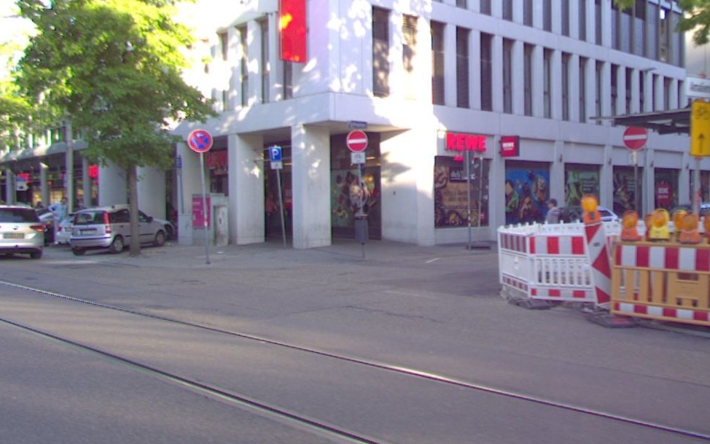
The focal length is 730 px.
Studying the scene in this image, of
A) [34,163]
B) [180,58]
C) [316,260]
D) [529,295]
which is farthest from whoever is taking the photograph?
[34,163]

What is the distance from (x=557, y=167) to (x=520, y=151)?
233cm

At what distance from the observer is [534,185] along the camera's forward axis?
28.5 m

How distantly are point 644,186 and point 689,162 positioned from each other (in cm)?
453

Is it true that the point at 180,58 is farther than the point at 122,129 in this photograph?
Yes

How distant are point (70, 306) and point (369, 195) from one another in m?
15.5

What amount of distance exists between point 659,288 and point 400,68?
52.0 ft

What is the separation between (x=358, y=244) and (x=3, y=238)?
1030 cm

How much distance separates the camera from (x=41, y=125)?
43018mm

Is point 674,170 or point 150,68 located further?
point 674,170

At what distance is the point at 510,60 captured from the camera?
89.9ft

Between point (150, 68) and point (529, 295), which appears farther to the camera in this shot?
point (150, 68)

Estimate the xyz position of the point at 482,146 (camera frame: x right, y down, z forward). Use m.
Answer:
(4.67, -2.66, 26.08)

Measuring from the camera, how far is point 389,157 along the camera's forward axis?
25.1 meters

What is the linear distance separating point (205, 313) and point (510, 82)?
1984 cm

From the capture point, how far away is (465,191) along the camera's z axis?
26.0m

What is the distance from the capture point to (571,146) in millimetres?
29662

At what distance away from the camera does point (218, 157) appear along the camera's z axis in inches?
1113

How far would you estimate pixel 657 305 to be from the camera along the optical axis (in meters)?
8.18

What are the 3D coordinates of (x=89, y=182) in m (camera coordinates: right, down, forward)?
(-13.07, -1.96, 39.45)

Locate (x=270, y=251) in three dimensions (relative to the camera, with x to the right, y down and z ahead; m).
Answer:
(-2.57, 0.91, 23.83)

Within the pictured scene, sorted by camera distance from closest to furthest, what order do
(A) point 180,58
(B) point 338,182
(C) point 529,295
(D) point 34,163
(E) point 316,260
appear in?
1. (C) point 529,295
2. (E) point 316,260
3. (A) point 180,58
4. (B) point 338,182
5. (D) point 34,163

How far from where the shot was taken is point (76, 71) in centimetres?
2275
